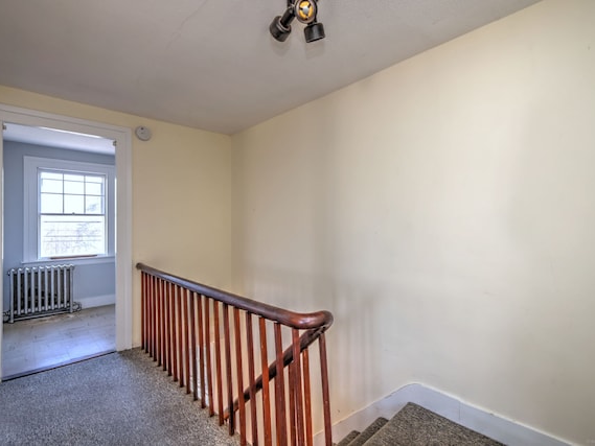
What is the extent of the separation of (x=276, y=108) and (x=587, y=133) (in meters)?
2.08

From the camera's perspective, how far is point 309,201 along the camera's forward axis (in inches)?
96.0

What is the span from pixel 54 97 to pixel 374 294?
2932 mm

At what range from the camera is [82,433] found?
1.60 m

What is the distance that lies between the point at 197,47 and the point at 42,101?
5.21 feet

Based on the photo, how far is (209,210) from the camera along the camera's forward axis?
329 cm

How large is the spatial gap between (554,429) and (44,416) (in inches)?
107

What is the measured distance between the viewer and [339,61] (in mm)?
1790

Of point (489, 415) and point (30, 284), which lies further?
point (30, 284)

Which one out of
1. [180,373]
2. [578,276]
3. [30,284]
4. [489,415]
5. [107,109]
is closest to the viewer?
[578,276]

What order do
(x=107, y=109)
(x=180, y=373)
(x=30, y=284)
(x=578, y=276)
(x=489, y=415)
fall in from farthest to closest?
(x=30, y=284), (x=107, y=109), (x=180, y=373), (x=489, y=415), (x=578, y=276)

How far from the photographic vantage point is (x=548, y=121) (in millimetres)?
1274

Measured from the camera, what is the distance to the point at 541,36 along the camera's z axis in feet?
4.24

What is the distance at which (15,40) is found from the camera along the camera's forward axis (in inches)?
64.3

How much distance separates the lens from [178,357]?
6.86 feet

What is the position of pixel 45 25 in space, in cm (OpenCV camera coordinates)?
(-128, -100, 151)

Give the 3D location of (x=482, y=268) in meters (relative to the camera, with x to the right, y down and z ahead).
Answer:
(0.97, 0.24, 1.48)

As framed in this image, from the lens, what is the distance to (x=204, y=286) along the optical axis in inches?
67.0

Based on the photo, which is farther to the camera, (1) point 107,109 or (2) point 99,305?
(2) point 99,305

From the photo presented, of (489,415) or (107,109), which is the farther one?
(107,109)

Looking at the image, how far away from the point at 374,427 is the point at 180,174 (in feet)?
9.11

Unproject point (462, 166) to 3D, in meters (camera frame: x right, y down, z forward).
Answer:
(0.90, -0.31, 1.54)

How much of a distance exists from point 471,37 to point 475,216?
96cm
